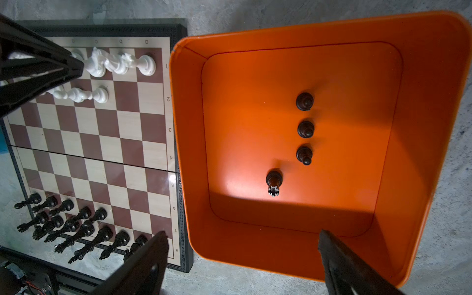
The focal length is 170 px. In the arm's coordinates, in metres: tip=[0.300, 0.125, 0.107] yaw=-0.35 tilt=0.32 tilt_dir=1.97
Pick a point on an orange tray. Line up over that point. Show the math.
Orange tray: at (382, 71)
Where the gripper would land: (260, 172)
Offset right in the picture ~ 0.102 m
Offset up in the picture ~ 0.096 m
Picture right, in the arm's axes = (cos(yaw), sin(yaw)) = (cos(-0.35), sin(-0.35)) = (0.939, -0.343)
Picture up, in the arm's axes = (-sin(yaw), cos(yaw)) = (0.343, 0.939)
Move = offset right * picture right + offset up * picture up = 0.102 * (0.939, -0.343) + 0.096 * (0.343, 0.939) = (0.129, 0.055) m
Target = tip + move = (0.300, 0.125) + (0.129, 0.055) = (0.429, 0.180) m
Length of the move = sqrt(0.129**2 + 0.055**2) = 0.140 m
Already lined up (within 0.02 m)? 0.140 >= 0.02, so no
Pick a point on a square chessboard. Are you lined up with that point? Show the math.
Square chessboard: at (94, 153)
Where the gripper would land: (260, 172)
Offset right in the picture ~ -0.213 m
Offset up in the picture ~ 0.013 m
Picture right, in the arm's axes = (cos(yaw), sin(yaw)) = (cos(-0.35), sin(-0.35)) = (0.939, -0.343)
Picture up, in the arm's axes = (-sin(yaw), cos(yaw)) = (0.343, 0.939)
Move = offset right * picture right + offset up * picture up = -0.213 * (0.939, -0.343) + 0.013 * (0.343, 0.939) = (-0.196, 0.085) m
Target = tip + move = (0.300, 0.125) + (-0.196, 0.085) = (0.104, 0.210) m
Length of the move = sqrt((-0.196)**2 + 0.085**2) = 0.214 m
Lined up (within 0.02 m)? 0.214 >= 0.02, so no
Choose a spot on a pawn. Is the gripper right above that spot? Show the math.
Pawn: at (51, 202)
Where the gripper would land: (260, 172)
Offset right in the picture ~ -0.308 m
Offset up in the picture ~ -0.062 m
Picture right, in the arm's axes = (cos(yaw), sin(yaw)) = (cos(-0.35), sin(-0.35)) = (0.939, -0.343)
Picture up, in the arm's axes = (-sin(yaw), cos(yaw)) = (0.343, 0.939)
Move = offset right * picture right + offset up * picture up = -0.308 * (0.939, -0.343) + (-0.062) * (0.343, 0.939) = (-0.310, 0.047) m
Target = tip + move = (0.300, 0.125) + (-0.310, 0.047) = (-0.010, 0.172) m
Length of the move = sqrt((-0.310)**2 + 0.047**2) = 0.314 m
Lined up (within 0.02 m)? 0.314 >= 0.02, so no
